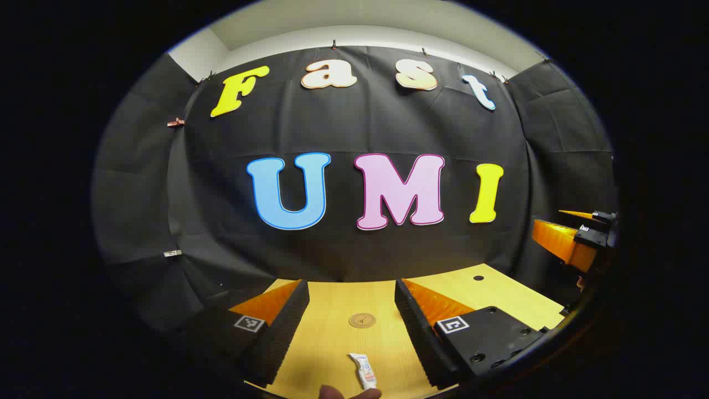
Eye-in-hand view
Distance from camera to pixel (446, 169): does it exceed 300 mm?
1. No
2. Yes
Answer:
2
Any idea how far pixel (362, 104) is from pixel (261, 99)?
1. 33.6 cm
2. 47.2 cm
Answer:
2
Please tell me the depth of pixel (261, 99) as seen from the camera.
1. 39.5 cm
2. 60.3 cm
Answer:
2
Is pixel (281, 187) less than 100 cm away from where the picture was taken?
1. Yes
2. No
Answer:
1
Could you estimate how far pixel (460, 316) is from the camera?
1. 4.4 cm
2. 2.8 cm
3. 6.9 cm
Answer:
3
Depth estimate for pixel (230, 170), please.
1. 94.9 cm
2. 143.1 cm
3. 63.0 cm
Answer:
3
